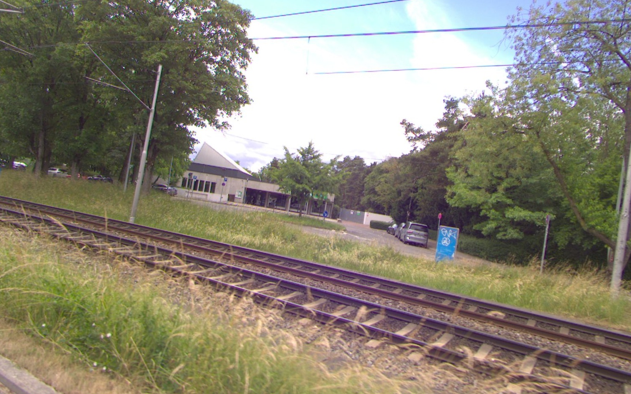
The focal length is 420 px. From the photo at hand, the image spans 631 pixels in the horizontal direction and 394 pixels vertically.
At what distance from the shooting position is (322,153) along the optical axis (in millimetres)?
40050

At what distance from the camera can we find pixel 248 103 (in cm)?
2844

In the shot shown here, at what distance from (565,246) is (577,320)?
18321 millimetres

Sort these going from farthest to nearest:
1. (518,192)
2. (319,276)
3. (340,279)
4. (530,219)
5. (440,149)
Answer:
(440,149) → (518,192) → (530,219) → (340,279) → (319,276)

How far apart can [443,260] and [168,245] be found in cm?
1098

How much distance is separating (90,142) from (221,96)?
40.2 feet

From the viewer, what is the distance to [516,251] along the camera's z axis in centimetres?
2755

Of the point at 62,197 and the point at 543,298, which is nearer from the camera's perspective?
the point at 543,298

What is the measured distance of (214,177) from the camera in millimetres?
75075

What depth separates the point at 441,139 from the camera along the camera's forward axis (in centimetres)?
3945

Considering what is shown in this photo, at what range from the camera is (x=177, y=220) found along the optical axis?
73.0 ft

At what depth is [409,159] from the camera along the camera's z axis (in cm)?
3810

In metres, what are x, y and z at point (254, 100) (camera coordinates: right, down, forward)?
(-4.12, -6.28, 28.73)

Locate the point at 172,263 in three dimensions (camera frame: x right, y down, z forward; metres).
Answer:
(-3.62, 1.62, 10.77)

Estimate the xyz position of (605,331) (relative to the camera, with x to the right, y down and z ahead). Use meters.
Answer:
(6.16, 2.75, 8.53)

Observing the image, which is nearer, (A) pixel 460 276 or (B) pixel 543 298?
(B) pixel 543 298

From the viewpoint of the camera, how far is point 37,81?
1199 inches

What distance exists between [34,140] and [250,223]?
21403mm

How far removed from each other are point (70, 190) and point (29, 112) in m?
7.28

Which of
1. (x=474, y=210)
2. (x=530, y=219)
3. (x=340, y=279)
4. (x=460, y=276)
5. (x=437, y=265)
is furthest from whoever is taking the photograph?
(x=474, y=210)

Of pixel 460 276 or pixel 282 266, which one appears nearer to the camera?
pixel 282 266

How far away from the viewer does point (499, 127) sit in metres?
15.0

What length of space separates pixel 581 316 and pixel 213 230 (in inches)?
580
